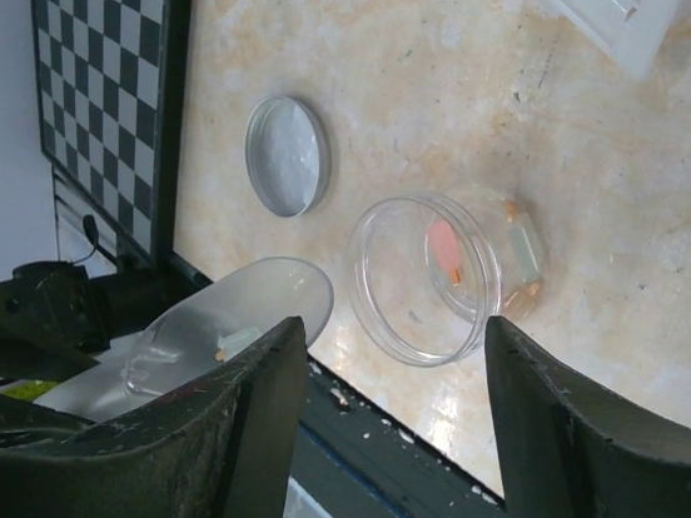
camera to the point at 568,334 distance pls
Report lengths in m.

0.262

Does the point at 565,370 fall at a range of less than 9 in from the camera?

Yes.

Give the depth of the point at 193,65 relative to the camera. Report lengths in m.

0.467

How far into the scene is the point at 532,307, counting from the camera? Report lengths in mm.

274

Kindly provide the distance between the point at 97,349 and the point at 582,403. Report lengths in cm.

50.6

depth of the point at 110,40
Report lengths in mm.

521

